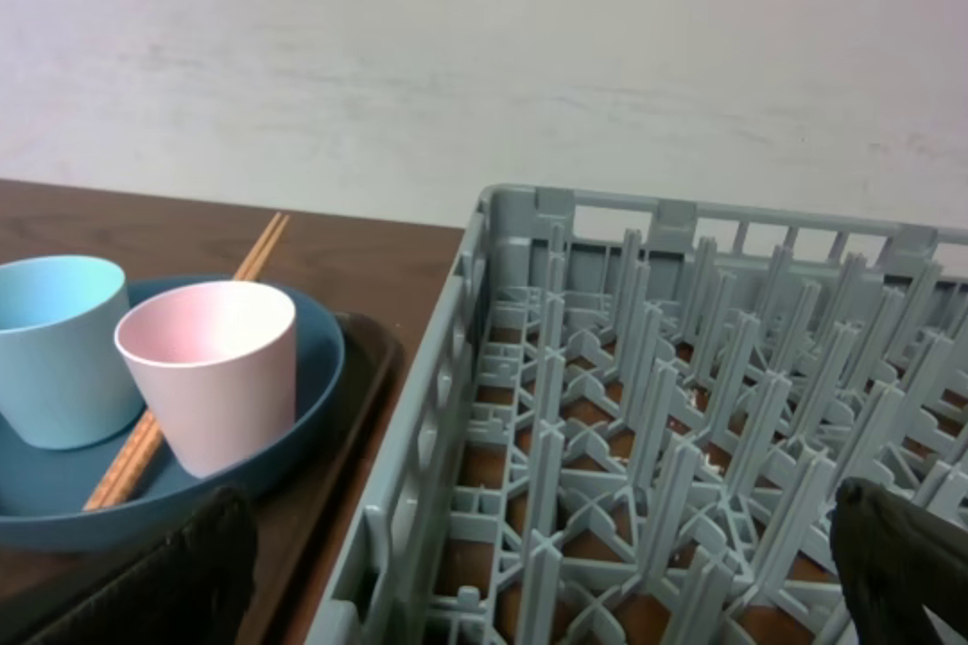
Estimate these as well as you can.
Q1. If you removed whichever of the light blue cup seen at x=43, y=303 or the pink cup seen at x=207, y=339 is further left in the image, which would remain? Format: JSON
A1. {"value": "the pink cup"}

Q2. If a strip of tape covers one side edge of the picture far enough to hide the light blue cup seen at x=43, y=303 but not the pink cup seen at x=207, y=339, which edge is it on: right or left? Format: JSON
A2. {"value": "left"}

